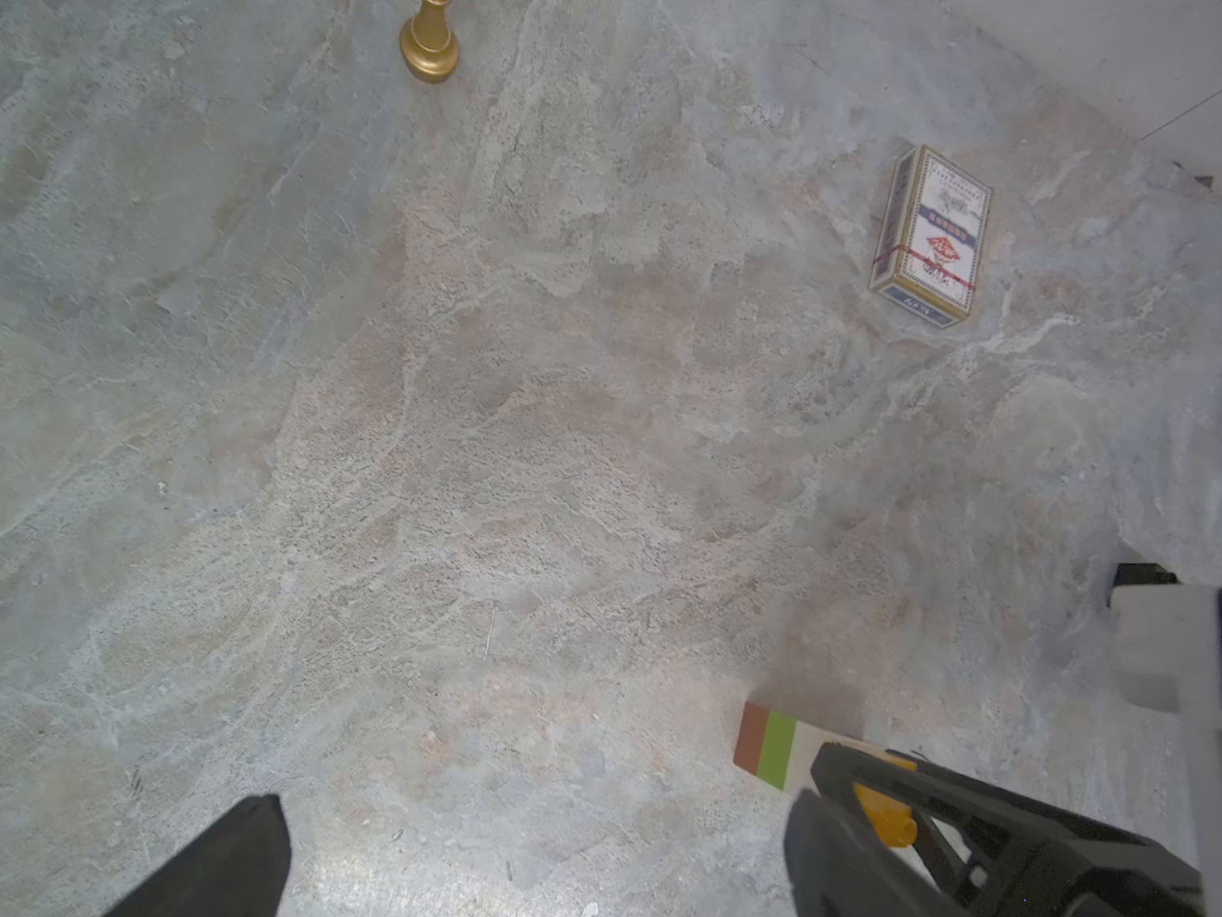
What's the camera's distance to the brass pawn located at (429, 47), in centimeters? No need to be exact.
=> I'd estimate 26cm.
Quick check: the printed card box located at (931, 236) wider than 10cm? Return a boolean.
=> false
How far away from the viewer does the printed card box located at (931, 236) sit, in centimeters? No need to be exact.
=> I'd estimate 32cm.
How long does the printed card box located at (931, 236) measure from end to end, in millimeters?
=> Estimated 91mm.
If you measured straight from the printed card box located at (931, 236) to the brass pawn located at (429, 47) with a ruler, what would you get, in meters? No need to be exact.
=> Roughly 0.29m.
